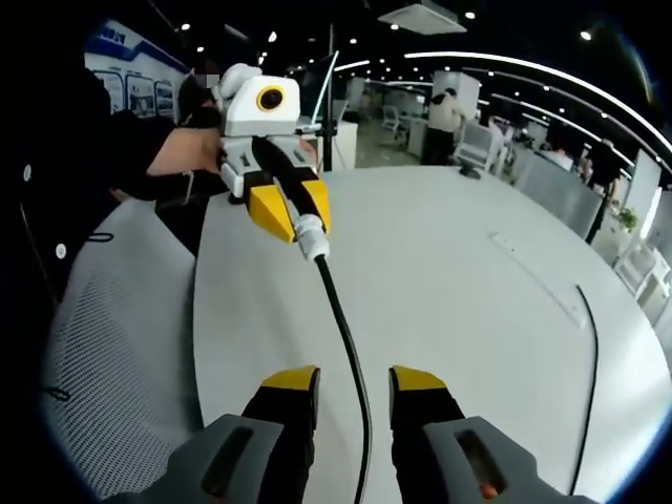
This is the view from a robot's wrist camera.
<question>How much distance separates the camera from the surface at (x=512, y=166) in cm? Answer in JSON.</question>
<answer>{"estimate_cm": 353.8}</answer>
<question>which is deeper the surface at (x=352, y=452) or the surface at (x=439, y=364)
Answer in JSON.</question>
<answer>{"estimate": "surface at (x=439, y=364)"}</answer>
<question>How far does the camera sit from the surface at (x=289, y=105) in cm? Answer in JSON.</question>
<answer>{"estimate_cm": 17.7}</answer>
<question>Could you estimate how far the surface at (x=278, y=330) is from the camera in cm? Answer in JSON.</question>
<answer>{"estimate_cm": 24.5}</answer>
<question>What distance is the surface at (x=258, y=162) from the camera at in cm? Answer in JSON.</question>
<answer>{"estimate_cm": 17.9}</answer>
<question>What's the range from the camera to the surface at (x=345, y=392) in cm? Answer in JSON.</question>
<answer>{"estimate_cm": 19.3}</answer>
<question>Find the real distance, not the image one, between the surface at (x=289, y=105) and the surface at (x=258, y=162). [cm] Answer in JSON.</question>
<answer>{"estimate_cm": 6.8}</answer>
